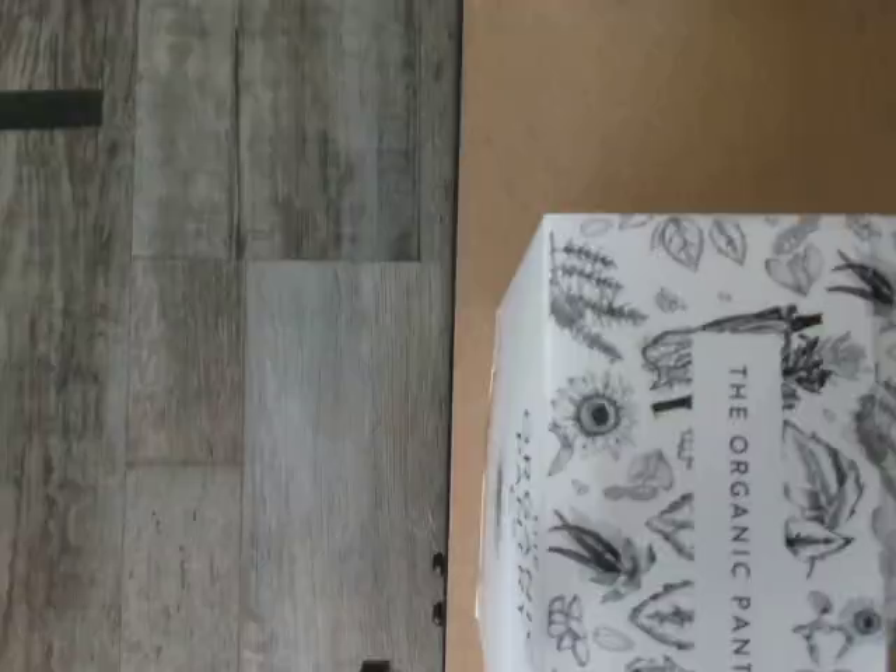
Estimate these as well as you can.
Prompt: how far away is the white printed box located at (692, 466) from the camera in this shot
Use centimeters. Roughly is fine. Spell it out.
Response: Fourteen centimetres.

